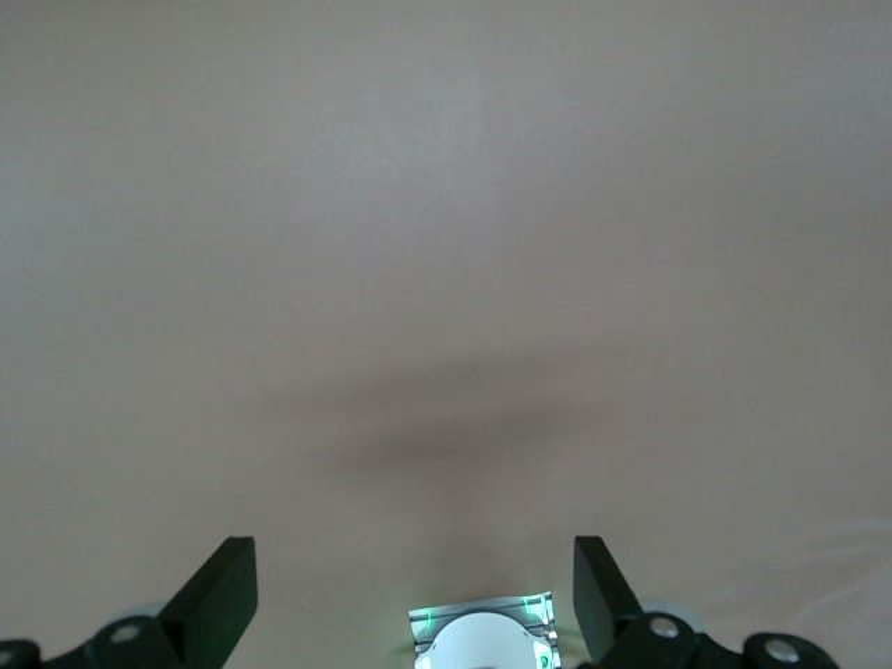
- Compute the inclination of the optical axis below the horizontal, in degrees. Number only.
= 79
